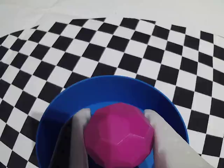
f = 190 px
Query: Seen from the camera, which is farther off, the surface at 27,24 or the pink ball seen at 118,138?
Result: the surface at 27,24
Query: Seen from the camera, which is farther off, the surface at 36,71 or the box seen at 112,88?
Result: the surface at 36,71
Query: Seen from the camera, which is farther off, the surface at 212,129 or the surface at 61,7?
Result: the surface at 61,7
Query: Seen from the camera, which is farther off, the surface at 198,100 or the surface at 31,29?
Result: the surface at 31,29
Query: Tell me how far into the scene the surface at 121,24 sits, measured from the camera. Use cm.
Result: 22.6 centimeters
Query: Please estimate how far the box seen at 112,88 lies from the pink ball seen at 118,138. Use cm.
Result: 7.4 centimeters
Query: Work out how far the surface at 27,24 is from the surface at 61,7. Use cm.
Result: 5.6 centimeters
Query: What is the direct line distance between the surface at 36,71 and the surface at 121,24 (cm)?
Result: 11.5 centimeters
